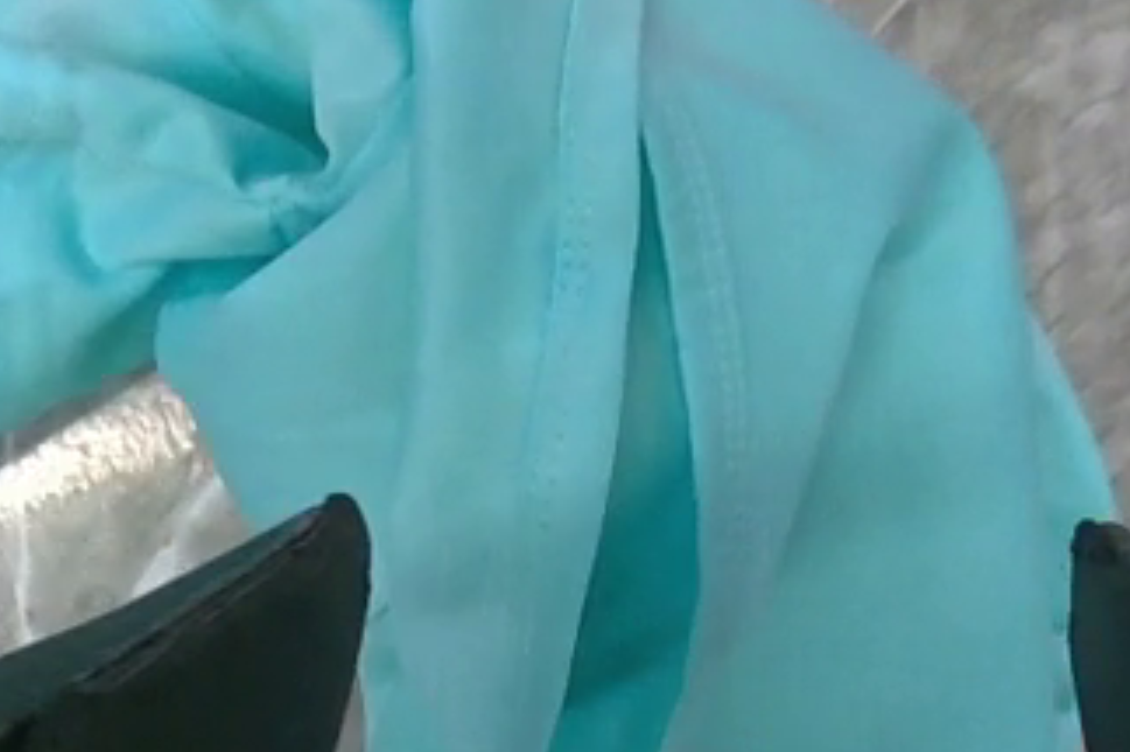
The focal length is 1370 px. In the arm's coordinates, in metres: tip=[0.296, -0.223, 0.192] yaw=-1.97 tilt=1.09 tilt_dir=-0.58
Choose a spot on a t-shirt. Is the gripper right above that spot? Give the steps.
T-shirt: pixel (530, 239)
Going straight down, the gripper lands at: (583, 569)
Gap right in the picture ≈ -0.010 m
Gap up in the picture ≈ 0.053 m
Picture right, in the arm's axes = (cos(yaw), sin(yaw)) = (cos(-1.97), sin(-1.97)) = (-0.389, -0.921)
Picture up, in the arm's axes = (-sin(yaw), cos(yaw)) = (0.921, -0.389)
Move = gap right × picture right + gap up × picture up = -0.010 × (-0.389, -0.921) + 0.053 × (0.921, -0.389) = (0.053, -0.011) m
Target = tip + move = (0.296, -0.223) + (0.053, -0.011) = (0.349, -0.234) m
Length of the move = √(0.053² + (-0.011)²) = 0.054 m
Lined up (within 0.02 m)? 0.054 ≥ 0.02, so no
